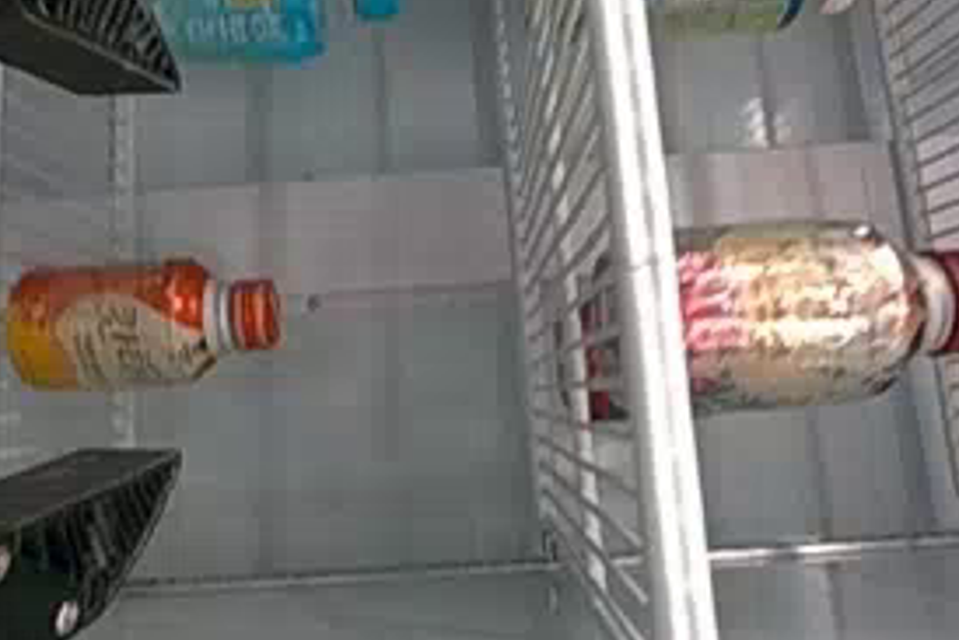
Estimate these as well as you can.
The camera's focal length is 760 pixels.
For my lab report, what is the width of the bottle at (113, 326)? [cm] Around 5.7 centimeters.
What is the longest dimension of the bottle at (113, 326)? [cm] Around 13.4 centimeters.
